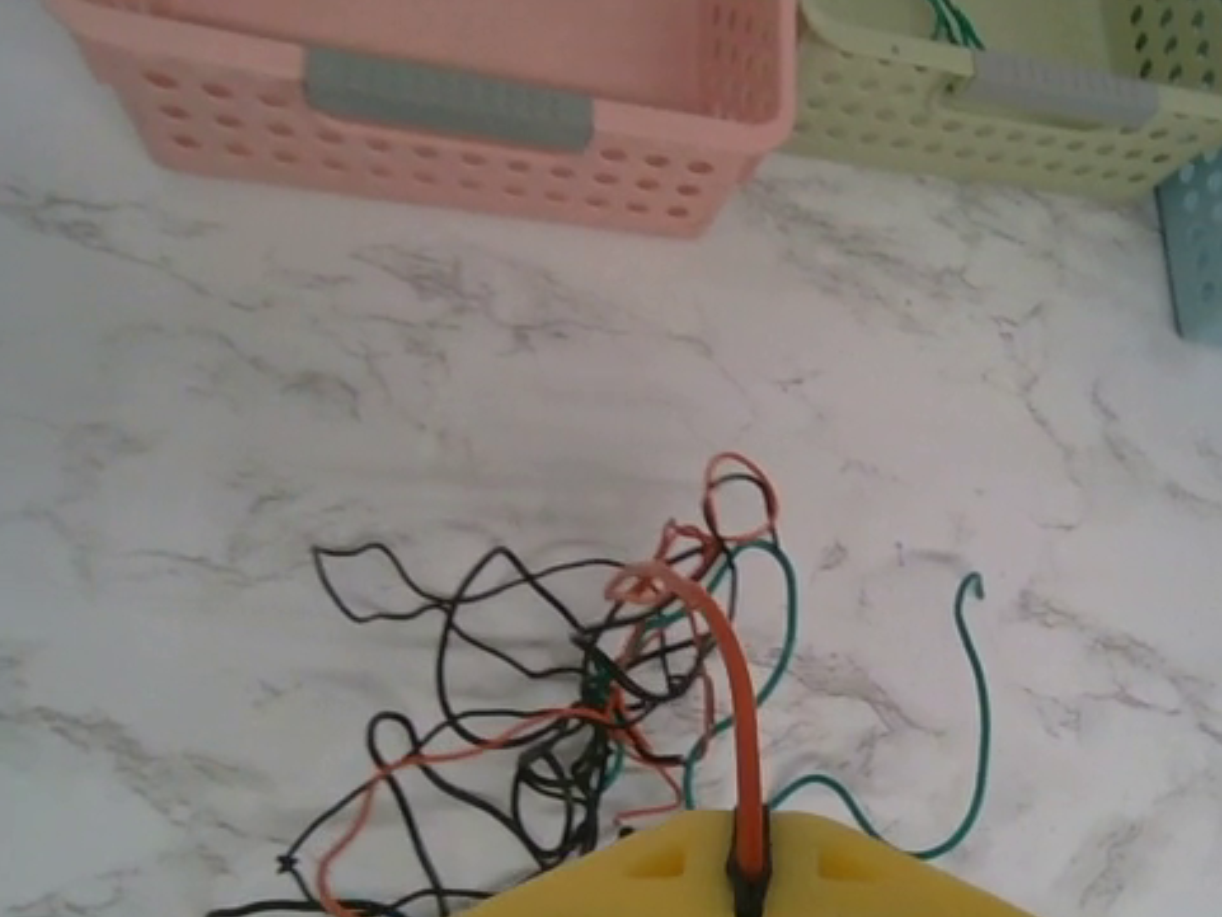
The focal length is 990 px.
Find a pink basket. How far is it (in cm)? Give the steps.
Position in the image: (534, 115)
Opposite edges: (120, 96), (793, 96)
Apparent size = 793 - 120 = 673 px
True size ~ 20.2 cm
Distance = focal length * true size / apparent size = 990 * 20.2 / 673 = 29.7 cm
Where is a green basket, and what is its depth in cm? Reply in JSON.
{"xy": [1167, 26], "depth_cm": 44.5}
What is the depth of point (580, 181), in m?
0.338
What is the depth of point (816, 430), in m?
0.387
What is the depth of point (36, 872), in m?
0.277
